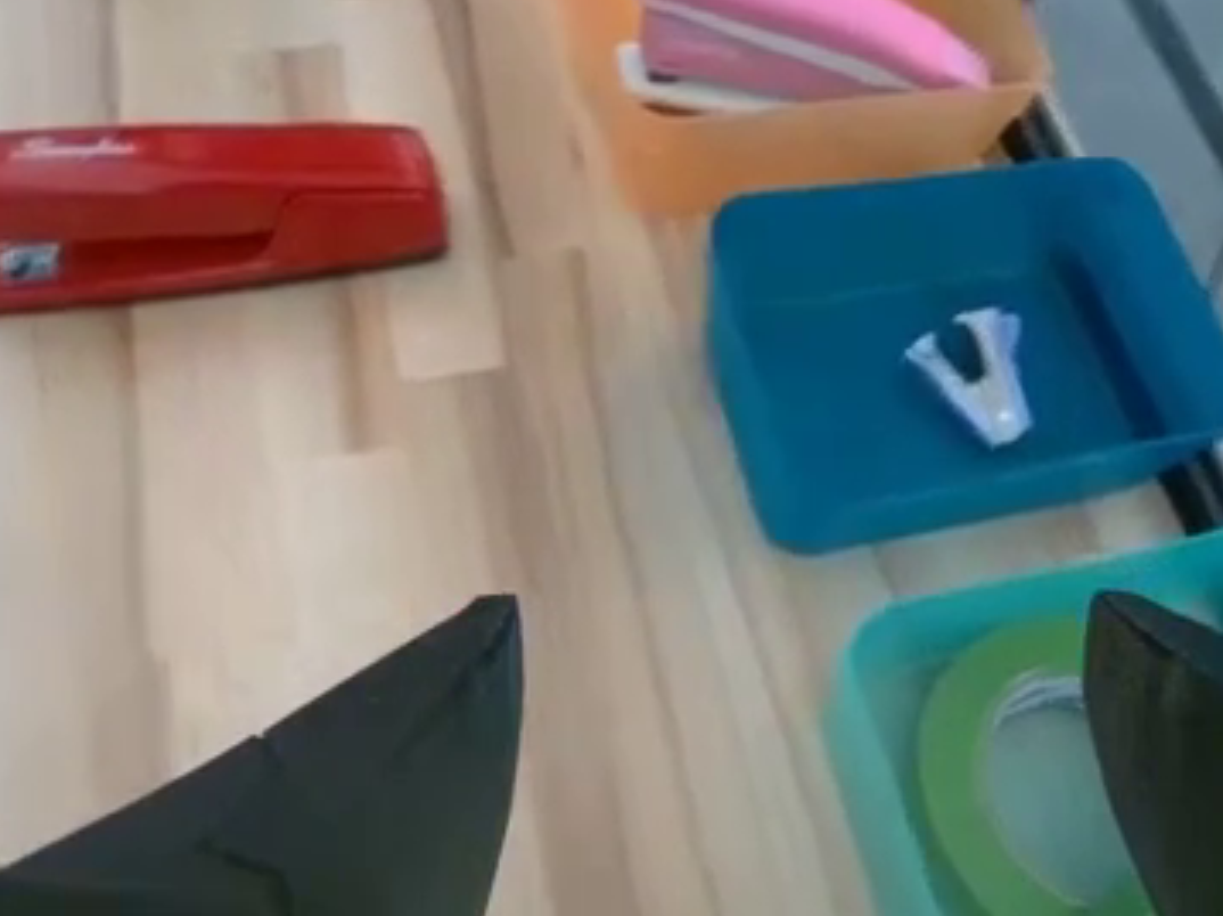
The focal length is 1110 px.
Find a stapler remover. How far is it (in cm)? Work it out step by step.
Pixel: (971, 387)
Edges: (951, 327), (1029, 412)
Size in pixels = √((1029 - 951)² + (412 - 327)²) = 115 px
Real size ≈ 4.9 cm
Distance from the camera = focal length × real size / size in pixels = 1110 × 4.9 / 115 = 47.3 cm
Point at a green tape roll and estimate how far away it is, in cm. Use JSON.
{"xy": [1016, 787], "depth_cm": 38.8}
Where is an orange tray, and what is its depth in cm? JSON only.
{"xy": [756, 155], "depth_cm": 45.3}
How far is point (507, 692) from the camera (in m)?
0.10
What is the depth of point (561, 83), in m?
0.50
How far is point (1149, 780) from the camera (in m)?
0.09
